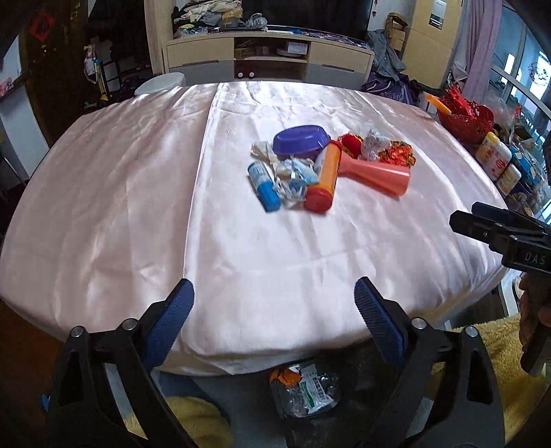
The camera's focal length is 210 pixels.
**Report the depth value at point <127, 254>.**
16.2 cm

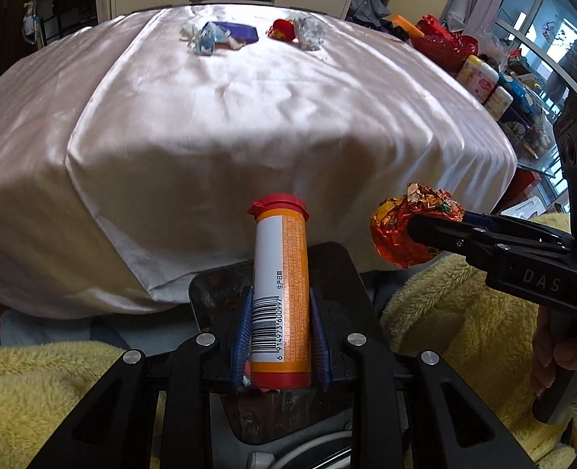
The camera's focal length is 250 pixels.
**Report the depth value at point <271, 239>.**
12.1 cm

